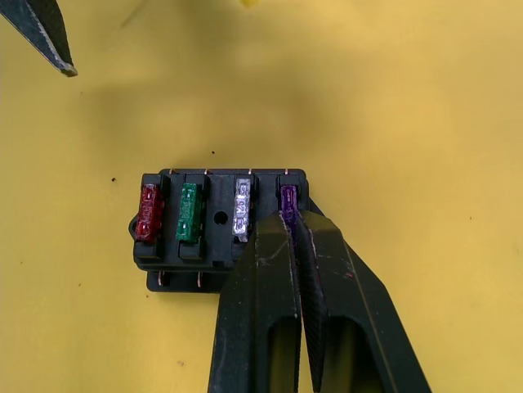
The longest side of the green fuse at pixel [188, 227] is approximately 2.2 centimeters.
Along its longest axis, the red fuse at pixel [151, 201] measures 2.2 centimeters.
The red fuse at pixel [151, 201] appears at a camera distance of 12.4 centimeters.
